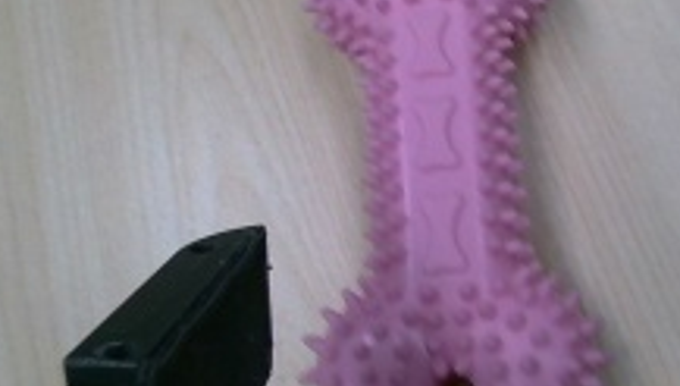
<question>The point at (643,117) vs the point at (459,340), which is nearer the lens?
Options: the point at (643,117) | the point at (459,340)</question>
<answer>the point at (459,340)</answer>
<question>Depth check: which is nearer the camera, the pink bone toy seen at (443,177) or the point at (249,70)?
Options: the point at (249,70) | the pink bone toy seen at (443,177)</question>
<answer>the pink bone toy seen at (443,177)</answer>
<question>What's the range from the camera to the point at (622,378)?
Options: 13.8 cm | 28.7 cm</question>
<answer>13.8 cm</answer>
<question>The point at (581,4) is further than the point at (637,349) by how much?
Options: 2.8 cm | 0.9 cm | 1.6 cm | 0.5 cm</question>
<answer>2.8 cm</answer>
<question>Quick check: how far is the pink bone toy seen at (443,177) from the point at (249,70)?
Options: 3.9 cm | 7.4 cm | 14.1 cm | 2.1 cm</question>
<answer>7.4 cm</answer>
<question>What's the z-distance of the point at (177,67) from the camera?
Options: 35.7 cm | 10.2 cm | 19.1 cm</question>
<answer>19.1 cm</answer>
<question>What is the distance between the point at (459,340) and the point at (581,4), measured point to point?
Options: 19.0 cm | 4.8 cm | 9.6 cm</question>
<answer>9.6 cm</answer>
